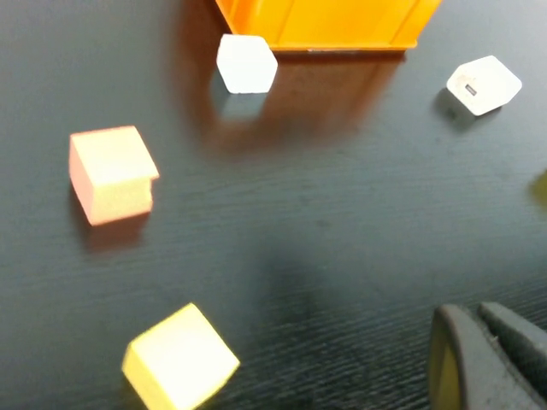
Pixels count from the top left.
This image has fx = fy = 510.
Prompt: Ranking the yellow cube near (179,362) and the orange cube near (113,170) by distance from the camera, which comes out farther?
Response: the orange cube

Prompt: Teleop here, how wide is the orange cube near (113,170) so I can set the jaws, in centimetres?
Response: 5.1cm

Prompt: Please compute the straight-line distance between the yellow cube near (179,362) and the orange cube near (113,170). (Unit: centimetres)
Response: 11.4cm

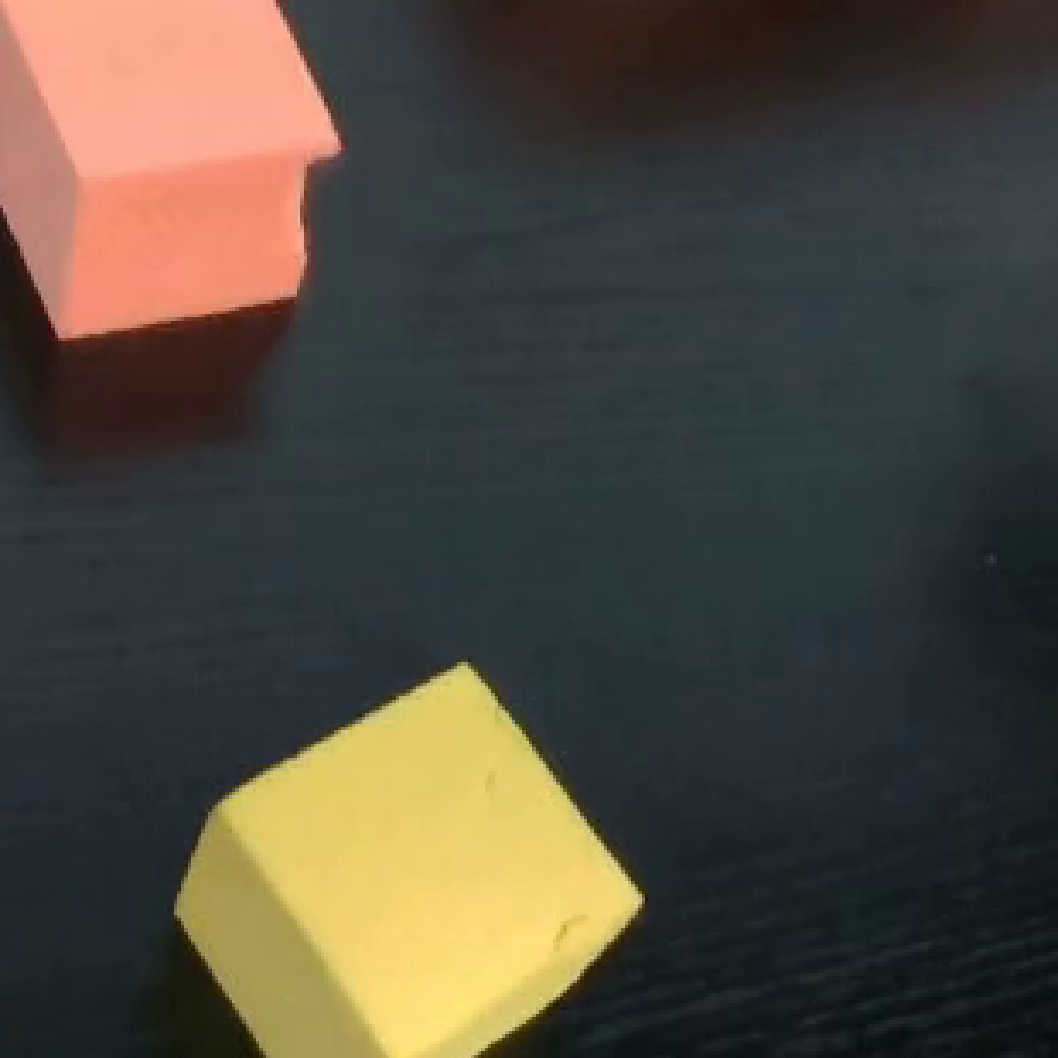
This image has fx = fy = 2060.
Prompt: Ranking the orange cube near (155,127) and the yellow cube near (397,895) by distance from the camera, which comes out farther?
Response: the orange cube

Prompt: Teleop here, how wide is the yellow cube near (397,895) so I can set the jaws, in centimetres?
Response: 4.8cm

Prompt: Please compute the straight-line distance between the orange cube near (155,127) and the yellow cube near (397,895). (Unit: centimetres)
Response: 11.2cm

